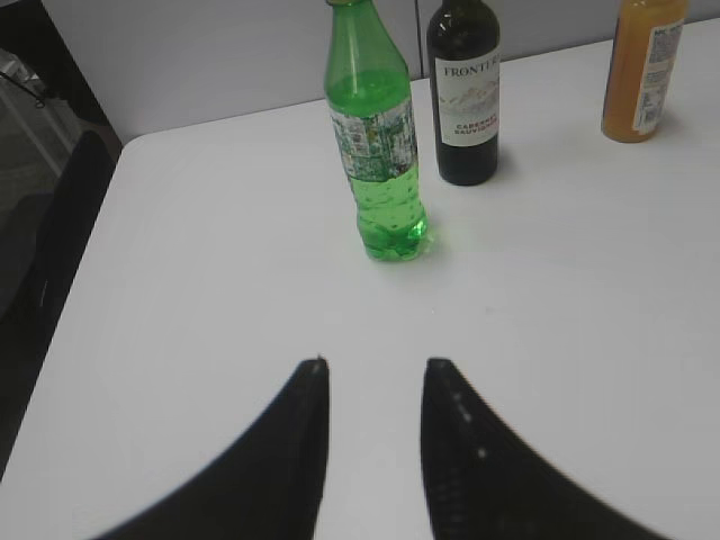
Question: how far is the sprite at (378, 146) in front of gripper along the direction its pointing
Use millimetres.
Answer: Roughly 306 mm ahead of the tips.

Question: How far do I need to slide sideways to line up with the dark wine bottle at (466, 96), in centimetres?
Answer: Should be 8.4 cm to the right.

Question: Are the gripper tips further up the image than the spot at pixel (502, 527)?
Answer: Yes.

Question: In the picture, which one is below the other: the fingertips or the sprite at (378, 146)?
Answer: The fingertips appear below the sprite at (378, 146) in the picture.

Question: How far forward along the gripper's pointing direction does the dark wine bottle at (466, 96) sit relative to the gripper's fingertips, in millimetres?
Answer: 394 mm along the approach axis.

